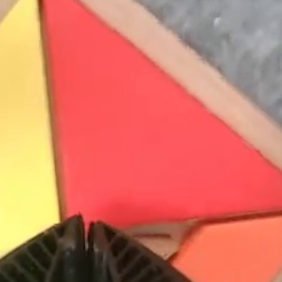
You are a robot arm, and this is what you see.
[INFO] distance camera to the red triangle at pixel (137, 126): 138mm.
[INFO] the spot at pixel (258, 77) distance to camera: 154mm.
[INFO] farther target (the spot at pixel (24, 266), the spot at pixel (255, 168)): The spot at pixel (255, 168).
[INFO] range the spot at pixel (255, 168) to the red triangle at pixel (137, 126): 34mm.
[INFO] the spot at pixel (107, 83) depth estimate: 136mm.
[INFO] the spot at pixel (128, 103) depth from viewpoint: 138mm.
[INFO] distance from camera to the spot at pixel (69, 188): 137mm.
